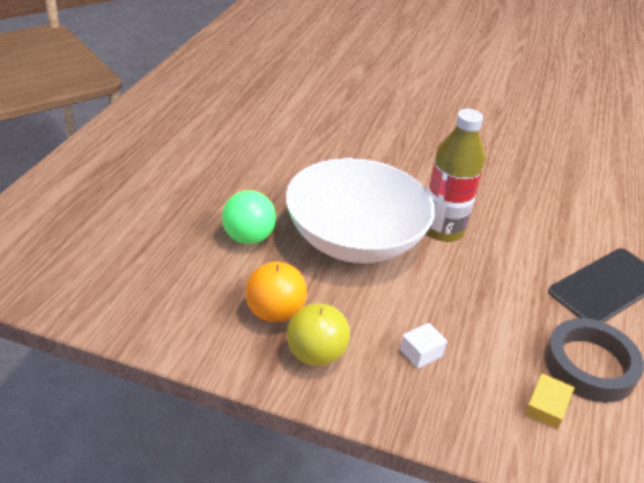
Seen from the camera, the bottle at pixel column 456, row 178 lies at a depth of 90.6 cm.
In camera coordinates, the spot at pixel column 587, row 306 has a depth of 88.5 cm.
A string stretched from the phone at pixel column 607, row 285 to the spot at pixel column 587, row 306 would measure 5.6 cm.
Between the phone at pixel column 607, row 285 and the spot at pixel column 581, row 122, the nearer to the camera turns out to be the phone at pixel column 607, row 285.
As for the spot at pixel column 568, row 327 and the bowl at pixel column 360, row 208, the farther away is the bowl at pixel column 360, row 208.
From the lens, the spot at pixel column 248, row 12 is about 148.4 cm away.
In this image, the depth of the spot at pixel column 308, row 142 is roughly 113.1 cm.
